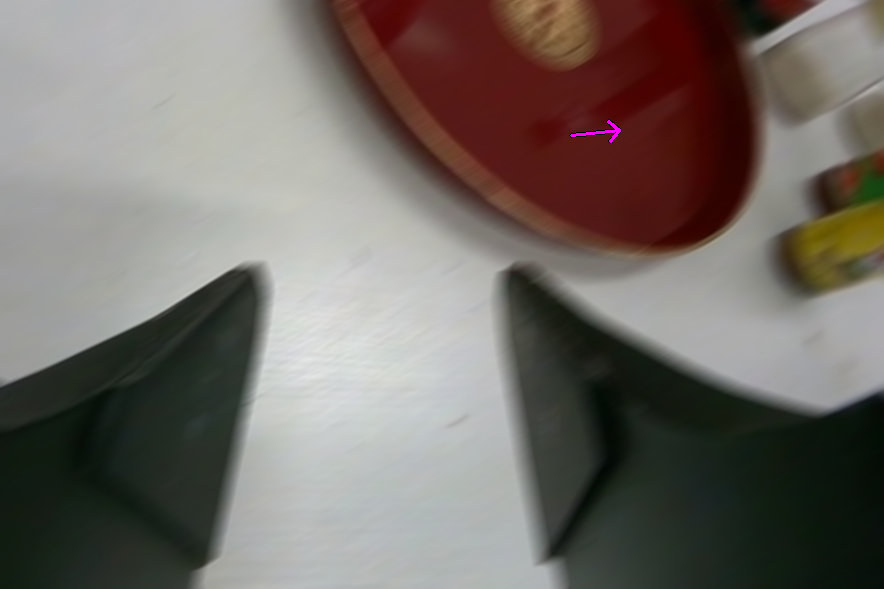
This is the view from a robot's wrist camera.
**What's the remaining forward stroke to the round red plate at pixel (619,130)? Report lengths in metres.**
0.184

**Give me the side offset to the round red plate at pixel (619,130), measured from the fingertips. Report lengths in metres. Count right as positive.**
0.125

